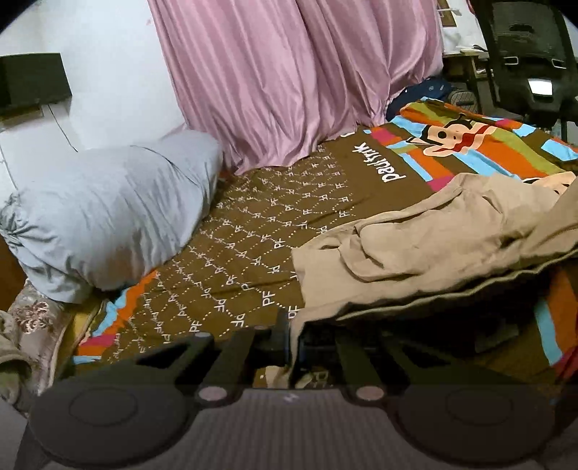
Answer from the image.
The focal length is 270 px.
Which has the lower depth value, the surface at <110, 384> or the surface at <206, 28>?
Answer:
The surface at <110, 384>.
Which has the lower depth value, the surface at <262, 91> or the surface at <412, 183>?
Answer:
The surface at <412, 183>.
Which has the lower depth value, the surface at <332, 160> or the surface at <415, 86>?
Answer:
The surface at <332, 160>.
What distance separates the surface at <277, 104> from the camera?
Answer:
Roughly 1158 mm.
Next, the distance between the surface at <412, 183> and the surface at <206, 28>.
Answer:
Roughly 1352 mm.
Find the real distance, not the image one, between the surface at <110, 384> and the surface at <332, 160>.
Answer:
Roughly 1062 mm.
